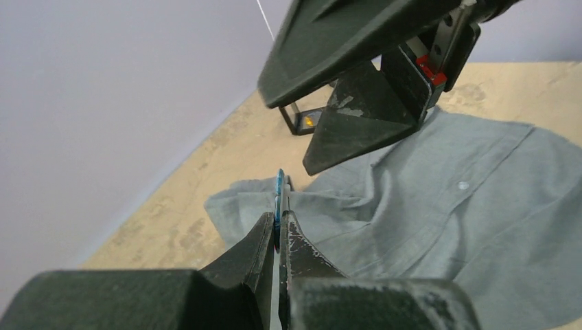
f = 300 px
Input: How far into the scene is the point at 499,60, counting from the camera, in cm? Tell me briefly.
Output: The point at 499,60 has a depth from the camera of 55.4 centimeters.
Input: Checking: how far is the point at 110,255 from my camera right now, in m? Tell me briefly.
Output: From the viewpoint of this photo, the point at 110,255 is 0.545 meters away.
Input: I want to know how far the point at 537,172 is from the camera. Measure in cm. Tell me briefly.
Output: The depth of the point at 537,172 is 36.1 centimeters.
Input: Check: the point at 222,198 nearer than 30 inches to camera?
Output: yes
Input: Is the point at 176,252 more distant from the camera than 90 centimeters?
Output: no
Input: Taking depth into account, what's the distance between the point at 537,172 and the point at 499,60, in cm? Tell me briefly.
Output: The 3D distance between the point at 537,172 and the point at 499,60 comes to 29.9 centimeters.
